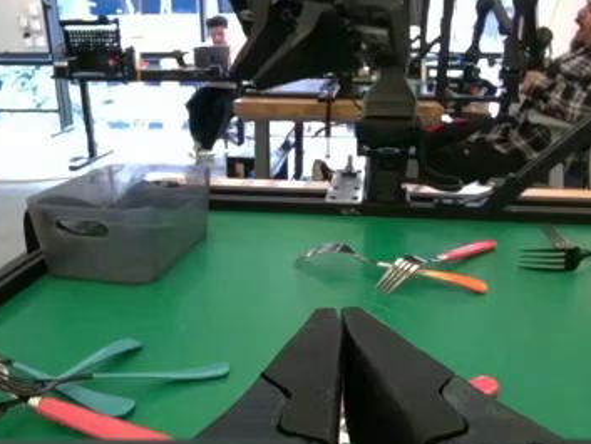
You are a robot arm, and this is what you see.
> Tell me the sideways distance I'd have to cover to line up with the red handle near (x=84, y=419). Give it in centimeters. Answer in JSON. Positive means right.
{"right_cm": -13.8}
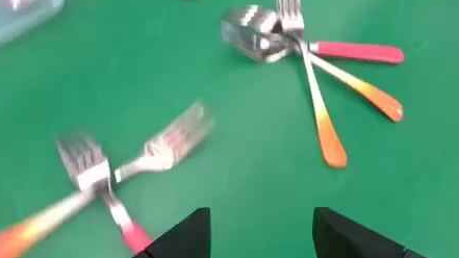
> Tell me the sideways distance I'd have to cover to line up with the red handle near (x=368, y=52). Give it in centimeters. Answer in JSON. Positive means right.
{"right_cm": 13.0}
